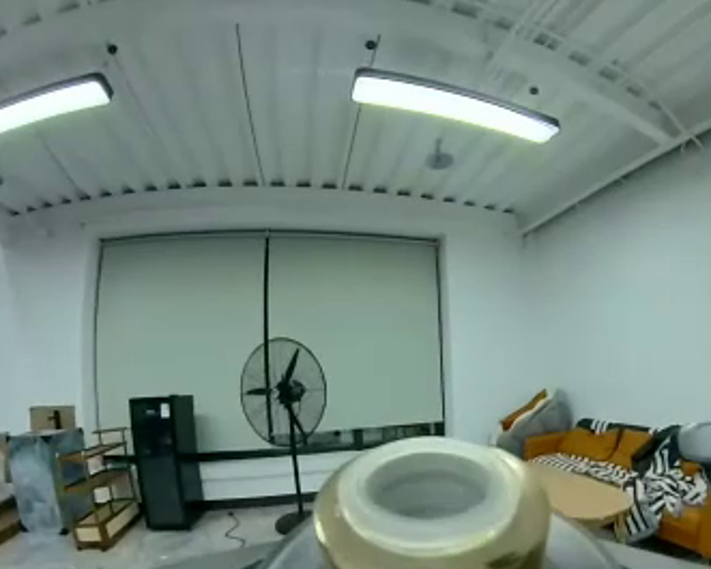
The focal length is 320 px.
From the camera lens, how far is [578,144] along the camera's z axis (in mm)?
2315

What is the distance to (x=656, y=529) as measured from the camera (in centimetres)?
91.4

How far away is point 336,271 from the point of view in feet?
11.377

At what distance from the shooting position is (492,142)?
8.275 ft

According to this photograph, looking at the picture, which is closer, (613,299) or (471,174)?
(613,299)

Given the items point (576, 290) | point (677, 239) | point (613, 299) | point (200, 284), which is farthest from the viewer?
point (200, 284)

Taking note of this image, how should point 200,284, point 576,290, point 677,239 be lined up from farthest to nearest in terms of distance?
1. point 200,284
2. point 576,290
3. point 677,239

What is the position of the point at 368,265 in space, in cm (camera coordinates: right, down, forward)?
(13.2, -20.7, 352.8)

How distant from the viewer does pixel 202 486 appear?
2546mm

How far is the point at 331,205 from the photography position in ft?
11.043

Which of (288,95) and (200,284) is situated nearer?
(288,95)

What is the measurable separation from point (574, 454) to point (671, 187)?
2.341m

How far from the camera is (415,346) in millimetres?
3339

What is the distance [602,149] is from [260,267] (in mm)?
3304

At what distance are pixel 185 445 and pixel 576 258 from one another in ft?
13.048

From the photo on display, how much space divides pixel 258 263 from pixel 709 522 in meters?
3.997

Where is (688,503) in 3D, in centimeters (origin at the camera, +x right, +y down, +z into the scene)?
(172.8, 105.1, 86.5)

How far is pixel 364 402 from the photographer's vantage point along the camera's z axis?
3116mm

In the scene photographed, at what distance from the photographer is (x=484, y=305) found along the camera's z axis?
334.2cm

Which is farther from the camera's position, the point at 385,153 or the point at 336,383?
the point at 336,383

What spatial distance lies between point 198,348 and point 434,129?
2829 millimetres

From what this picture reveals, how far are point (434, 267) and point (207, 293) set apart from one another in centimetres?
238.3

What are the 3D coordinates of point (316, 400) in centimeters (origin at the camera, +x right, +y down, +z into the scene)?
(-29.9, 81.6, 225.5)
